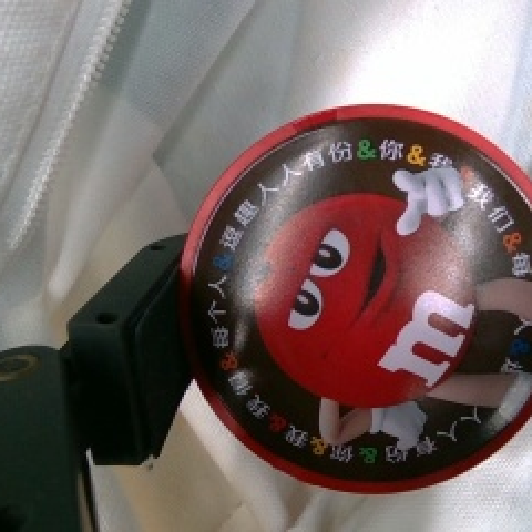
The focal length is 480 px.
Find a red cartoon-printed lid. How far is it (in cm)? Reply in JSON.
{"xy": [375, 271], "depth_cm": 7.0}
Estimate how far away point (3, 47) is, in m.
0.07
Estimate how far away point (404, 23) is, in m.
0.14
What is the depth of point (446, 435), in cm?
7.2
